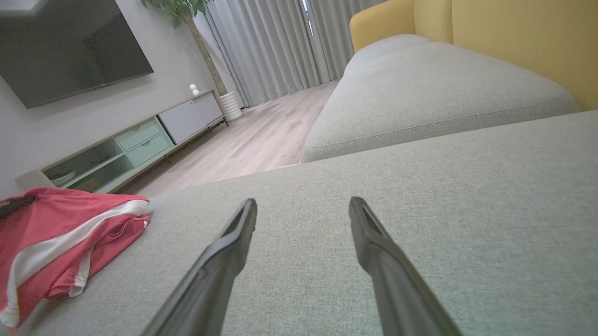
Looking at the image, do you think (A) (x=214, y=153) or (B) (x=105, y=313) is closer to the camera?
(B) (x=105, y=313)

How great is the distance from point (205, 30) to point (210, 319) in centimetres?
410.2

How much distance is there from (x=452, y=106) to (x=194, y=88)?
2960 millimetres

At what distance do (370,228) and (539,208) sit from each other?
0.172 meters

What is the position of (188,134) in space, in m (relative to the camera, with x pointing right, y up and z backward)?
(-1.137, 0.545, -2.368)

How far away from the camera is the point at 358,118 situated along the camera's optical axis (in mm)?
548

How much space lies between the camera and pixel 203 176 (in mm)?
1657

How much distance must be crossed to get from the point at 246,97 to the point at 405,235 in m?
3.993

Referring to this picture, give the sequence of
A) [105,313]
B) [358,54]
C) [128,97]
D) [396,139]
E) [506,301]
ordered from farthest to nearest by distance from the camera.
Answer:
1. [128,97]
2. [358,54]
3. [396,139]
4. [105,313]
5. [506,301]

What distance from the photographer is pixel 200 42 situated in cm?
282.3

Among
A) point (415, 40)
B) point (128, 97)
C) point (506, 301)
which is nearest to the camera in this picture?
point (506, 301)

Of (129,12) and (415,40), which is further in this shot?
(129,12)

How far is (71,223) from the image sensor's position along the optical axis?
0.319 metres

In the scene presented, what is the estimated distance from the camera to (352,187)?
0.269 m

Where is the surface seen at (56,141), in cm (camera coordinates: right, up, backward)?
(-182.5, 34.1, -165.3)

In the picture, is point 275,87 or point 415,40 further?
point 275,87

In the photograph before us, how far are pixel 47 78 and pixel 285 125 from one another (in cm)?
179.7

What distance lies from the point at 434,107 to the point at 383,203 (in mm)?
358

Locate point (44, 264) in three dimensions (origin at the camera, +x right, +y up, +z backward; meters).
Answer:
(-0.311, -0.095, -0.266)

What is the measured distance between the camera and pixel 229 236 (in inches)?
3.35

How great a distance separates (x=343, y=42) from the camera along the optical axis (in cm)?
299.9

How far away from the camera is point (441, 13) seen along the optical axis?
3.925 ft

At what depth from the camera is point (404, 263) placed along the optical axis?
0.225 feet
